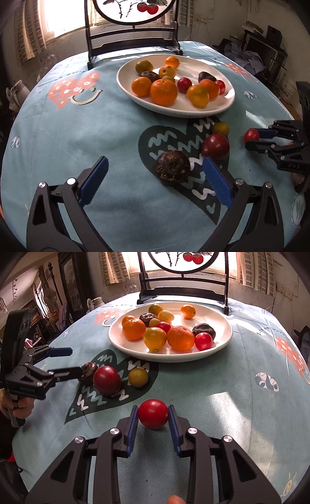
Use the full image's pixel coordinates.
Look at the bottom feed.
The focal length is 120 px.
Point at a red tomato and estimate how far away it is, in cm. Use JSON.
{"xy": [153, 413], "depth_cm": 10.5}
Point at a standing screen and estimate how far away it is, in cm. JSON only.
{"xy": [184, 283], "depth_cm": 76.7}
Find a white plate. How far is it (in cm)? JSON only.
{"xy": [223, 345], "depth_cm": 14.4}
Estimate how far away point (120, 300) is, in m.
0.523
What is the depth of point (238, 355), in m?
0.166
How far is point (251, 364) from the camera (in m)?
0.146
